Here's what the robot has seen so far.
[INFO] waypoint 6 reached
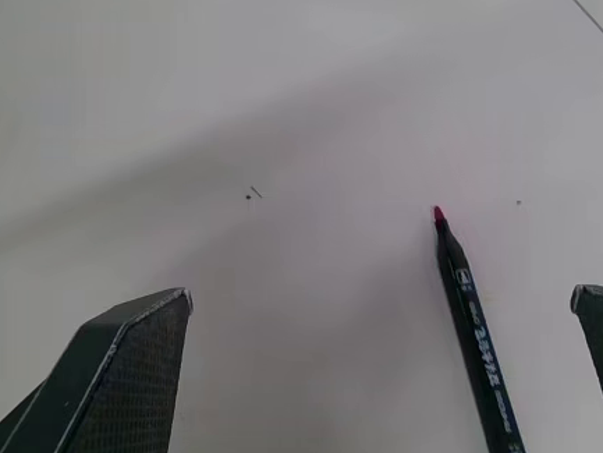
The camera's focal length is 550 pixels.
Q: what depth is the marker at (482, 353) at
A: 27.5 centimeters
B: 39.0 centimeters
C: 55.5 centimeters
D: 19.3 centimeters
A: D
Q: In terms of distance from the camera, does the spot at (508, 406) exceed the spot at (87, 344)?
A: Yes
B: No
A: A
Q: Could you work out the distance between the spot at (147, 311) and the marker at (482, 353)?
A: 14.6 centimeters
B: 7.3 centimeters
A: A
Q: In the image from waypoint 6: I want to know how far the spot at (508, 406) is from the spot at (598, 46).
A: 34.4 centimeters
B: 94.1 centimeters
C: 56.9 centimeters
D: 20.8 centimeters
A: D
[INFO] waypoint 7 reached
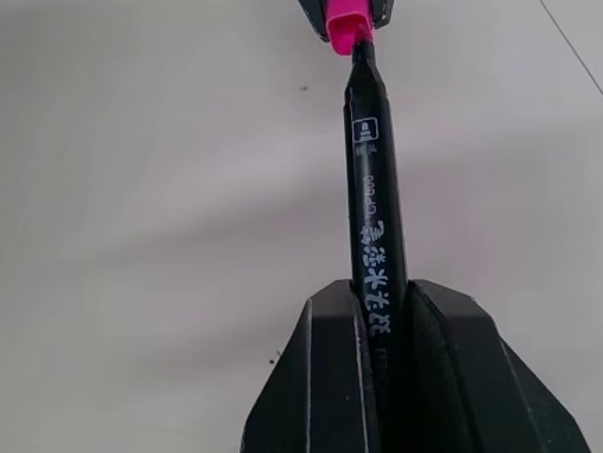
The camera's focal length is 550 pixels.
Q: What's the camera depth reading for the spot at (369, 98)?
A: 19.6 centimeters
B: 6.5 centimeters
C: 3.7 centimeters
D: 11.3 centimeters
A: D
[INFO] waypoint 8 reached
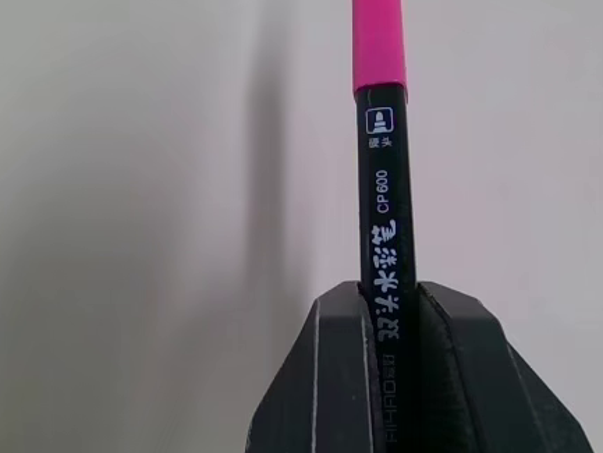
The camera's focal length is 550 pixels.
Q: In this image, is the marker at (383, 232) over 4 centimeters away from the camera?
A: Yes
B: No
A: A
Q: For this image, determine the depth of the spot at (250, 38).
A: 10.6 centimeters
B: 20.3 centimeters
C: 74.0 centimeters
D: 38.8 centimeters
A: B
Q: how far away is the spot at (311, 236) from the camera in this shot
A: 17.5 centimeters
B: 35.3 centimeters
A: A
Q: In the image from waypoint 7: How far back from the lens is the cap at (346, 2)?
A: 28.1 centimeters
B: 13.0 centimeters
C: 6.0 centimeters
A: B
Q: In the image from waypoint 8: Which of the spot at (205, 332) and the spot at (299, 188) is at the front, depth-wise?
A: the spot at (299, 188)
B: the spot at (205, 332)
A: B
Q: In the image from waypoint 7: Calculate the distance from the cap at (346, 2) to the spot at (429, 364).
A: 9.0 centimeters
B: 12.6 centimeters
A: A
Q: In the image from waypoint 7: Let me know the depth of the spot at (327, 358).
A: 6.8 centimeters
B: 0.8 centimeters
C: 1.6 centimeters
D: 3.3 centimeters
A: A
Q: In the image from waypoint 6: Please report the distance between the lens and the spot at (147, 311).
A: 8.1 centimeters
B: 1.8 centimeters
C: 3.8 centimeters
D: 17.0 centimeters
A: A
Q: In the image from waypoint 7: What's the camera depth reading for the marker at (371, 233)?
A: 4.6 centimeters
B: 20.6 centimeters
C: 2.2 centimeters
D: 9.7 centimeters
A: D
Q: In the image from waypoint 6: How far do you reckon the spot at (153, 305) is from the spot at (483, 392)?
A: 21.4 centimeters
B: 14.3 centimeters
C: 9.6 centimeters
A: B
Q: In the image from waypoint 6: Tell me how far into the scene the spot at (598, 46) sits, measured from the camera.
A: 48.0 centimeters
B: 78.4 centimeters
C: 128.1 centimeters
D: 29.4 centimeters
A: D
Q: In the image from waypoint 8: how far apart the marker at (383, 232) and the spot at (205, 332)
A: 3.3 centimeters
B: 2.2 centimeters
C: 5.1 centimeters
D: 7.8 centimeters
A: D
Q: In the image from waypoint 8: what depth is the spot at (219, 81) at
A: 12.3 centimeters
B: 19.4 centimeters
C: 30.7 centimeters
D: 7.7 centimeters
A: B
